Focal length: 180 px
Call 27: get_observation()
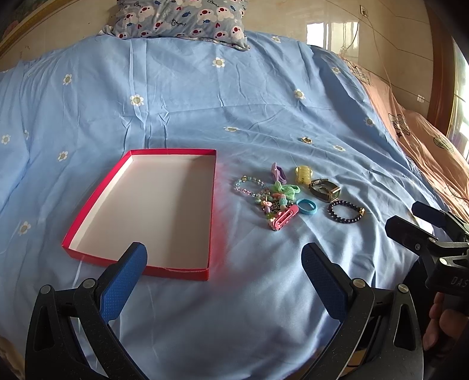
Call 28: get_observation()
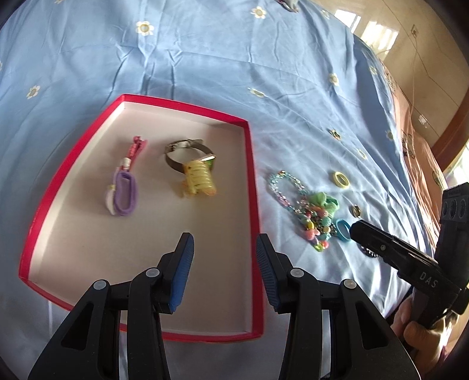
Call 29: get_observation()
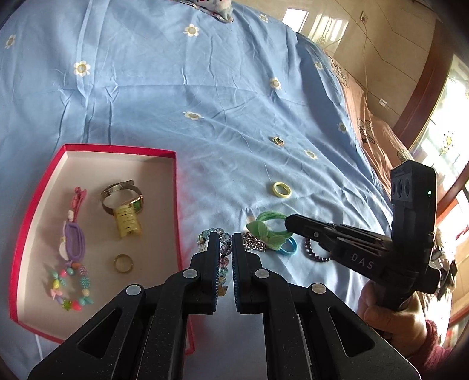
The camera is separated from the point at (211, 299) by 7 centimetres.
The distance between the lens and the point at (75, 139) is 27 centimetres.
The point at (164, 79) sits 40 centimetres from the camera.
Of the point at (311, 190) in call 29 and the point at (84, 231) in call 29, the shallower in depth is the point at (84, 231) in call 29.
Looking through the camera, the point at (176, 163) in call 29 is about 27 centimetres away.
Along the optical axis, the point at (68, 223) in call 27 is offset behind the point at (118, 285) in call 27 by 16 centimetres.
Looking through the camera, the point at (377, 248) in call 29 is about 11 centimetres away.
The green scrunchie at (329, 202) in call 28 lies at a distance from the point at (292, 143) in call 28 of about 12 centimetres.
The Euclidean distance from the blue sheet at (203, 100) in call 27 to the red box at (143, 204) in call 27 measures 44 centimetres.
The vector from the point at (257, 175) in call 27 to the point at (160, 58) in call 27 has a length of 54 centimetres.
